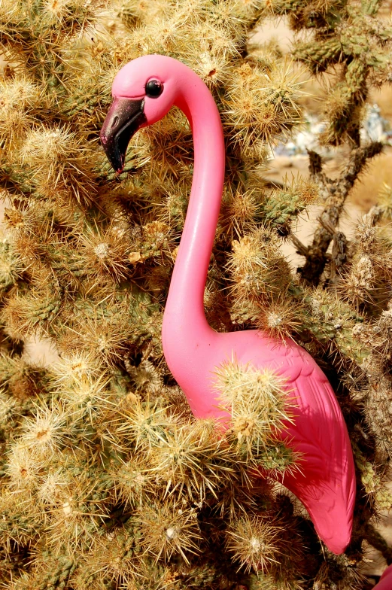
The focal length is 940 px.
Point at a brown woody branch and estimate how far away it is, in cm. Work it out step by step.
Location: (332, 205)
Opposite edges: (306, 281), (359, 147)
Size in the image = sqrt((359 - 306)^2 + (281 - 147)^2) = 144 px
Real size ≈ 20.0 cm
Distance from the camera = focal length * real size / size in the image = 940 * 20.0 / 144 = 130.6 cm
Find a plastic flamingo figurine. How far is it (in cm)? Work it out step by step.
Location: (187, 292)
Opposite edges: (131, 62), (341, 551)
Size in the image = sqrt((341 - 131)^2 + (551 - 62)^2) = 532 px
Real size ≈ 55.0 cm
Distance from the camera = focal length * real size / size in the image = 940 * 55.0 / 532 = 97.2 cm
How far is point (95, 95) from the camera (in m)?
1.036
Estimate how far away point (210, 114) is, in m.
0.961
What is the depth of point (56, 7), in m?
1.004
